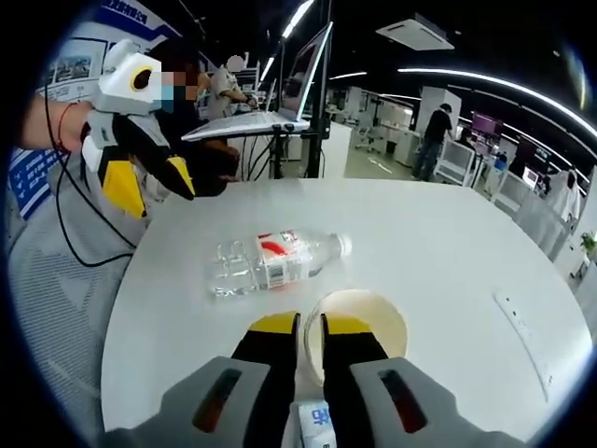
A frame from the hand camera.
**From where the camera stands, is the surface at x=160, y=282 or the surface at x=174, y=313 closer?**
surface at x=174, y=313

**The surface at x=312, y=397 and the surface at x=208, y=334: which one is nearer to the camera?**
surface at x=312, y=397

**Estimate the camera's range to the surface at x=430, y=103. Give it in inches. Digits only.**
140.1

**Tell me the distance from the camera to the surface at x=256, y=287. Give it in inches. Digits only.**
8.3

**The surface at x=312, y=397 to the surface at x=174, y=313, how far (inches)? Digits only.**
6.7

